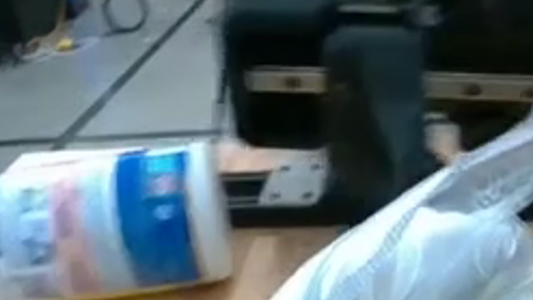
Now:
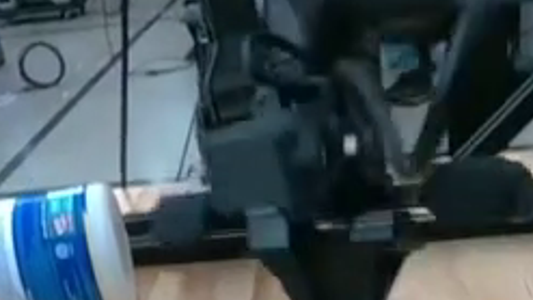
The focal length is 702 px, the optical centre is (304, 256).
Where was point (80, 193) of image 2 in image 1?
[181, 153]
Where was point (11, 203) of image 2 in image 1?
[112, 161]
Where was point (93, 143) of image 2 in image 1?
[175, 90]
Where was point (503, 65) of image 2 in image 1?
out of view
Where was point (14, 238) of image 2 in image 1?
[114, 197]
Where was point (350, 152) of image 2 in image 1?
moved
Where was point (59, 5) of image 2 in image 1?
out of view
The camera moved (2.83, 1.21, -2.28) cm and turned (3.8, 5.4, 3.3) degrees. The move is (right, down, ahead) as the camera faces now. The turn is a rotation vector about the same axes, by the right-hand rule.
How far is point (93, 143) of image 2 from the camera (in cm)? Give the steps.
Match in image 1: (175, 90)
Lens distortion: small
Without the rotation = (175, 90) rotated by (-3.8, -5.4, -3.3) degrees = (99, 145)
Shift in x = 99 - 93 = 6 px, too small to triangulate
Depth by eye ≈ 331.3 cm
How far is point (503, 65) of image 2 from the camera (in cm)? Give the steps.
Match in image 1: out of view, so can't triangulate
Depth by eye ≈ 87.9 cm
